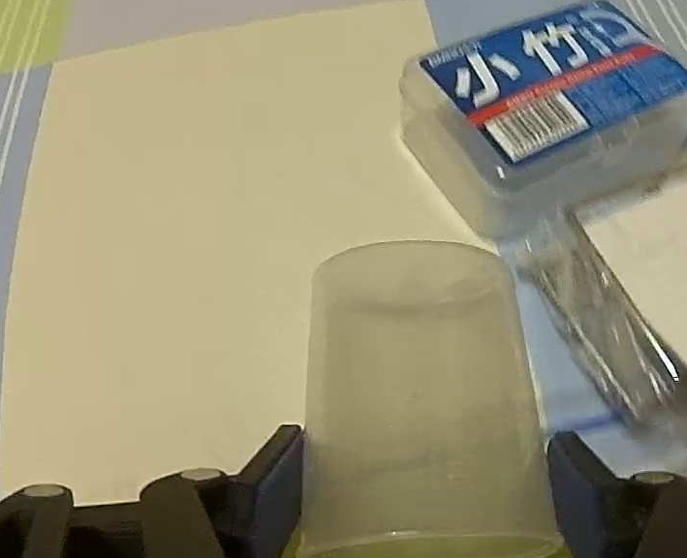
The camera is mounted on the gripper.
1. Of point column 35, row 19 and point column 621, row 467, which is a longer way from the camera?
point column 35, row 19
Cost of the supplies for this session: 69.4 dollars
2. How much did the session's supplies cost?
The supplies for the session cost 69.4 dollars.
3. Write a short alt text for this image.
A robot gripper grasps a translucent cup on a covered work surface.
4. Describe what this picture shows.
A black gripper holds an upside-down translucent plastic cup over a pale sheet, with a clear labelled container and a plastic-wrapped item to the right.
5. Checking: how far is the table seen at column 157, row 118 from my camera right now in cm?
approximately 24.3 centimetres
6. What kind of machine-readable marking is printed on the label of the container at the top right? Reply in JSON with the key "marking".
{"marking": "barcode"}
